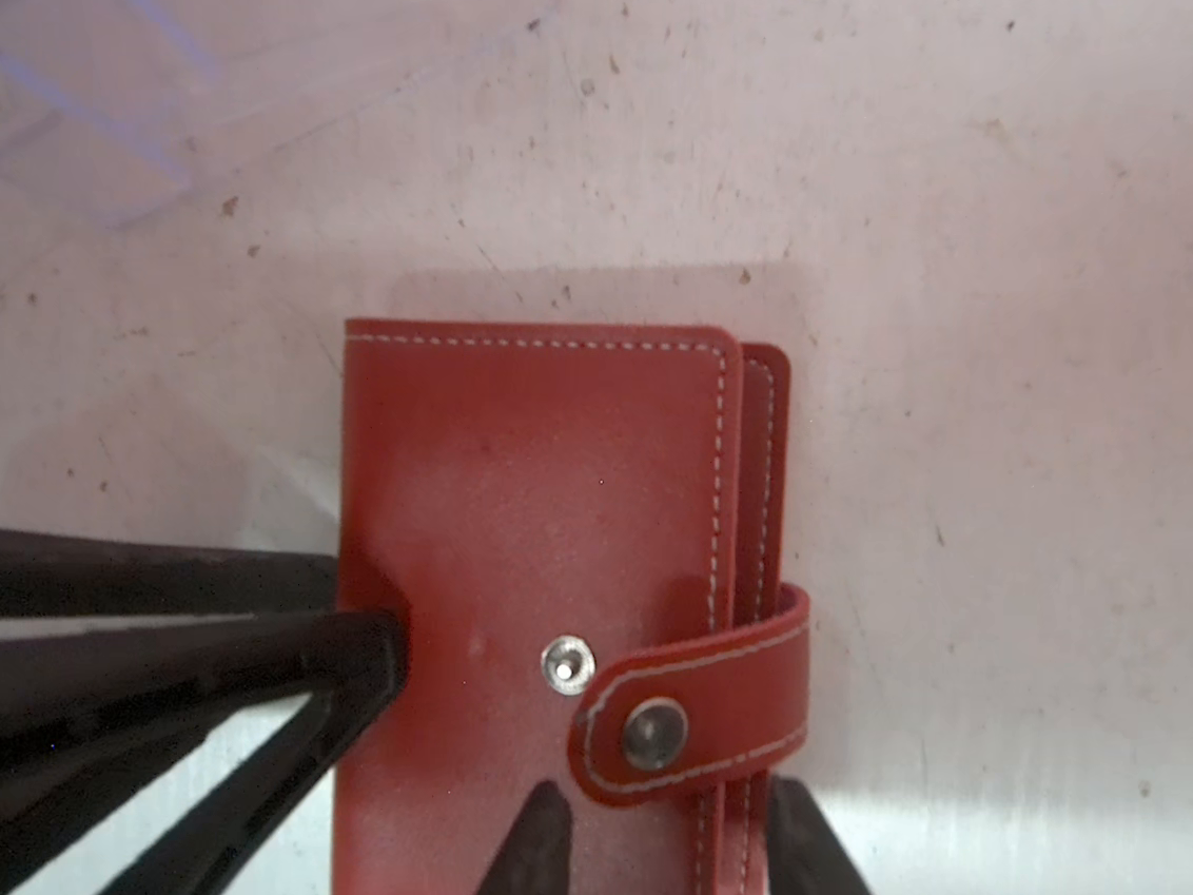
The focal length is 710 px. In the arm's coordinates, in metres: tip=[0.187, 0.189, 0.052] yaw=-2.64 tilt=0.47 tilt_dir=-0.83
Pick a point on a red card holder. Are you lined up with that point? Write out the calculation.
Red card holder: pixel (532, 553)
Where the gripper would land: (655, 797)
Offset right in the picture ≈ -0.022 m
Offset up in the picture ≈ 0.028 m
Picture right, in the arm's axes = (cos(yaw), sin(yaw)) = (cos(-2.64), sin(-2.64)) = (-0.877, -0.481)
Picture up, in the arm's axes = (-sin(yaw), cos(yaw)) = (0.481, -0.877)
Move = offset right × picture right + offset up × picture up = -0.022 × (-0.877, -0.481) + 0.028 × (0.481, -0.877) = (0.033, -0.014) m
Target = tip + move = (0.187, 0.189) + (0.033, -0.014) = (0.220, 0.175) m
Length of the move = √(0.033² + (-0.014)²) = 0.036 m
Lined up (within 0.02 m)? 0.036 ≥ 0.02, so no
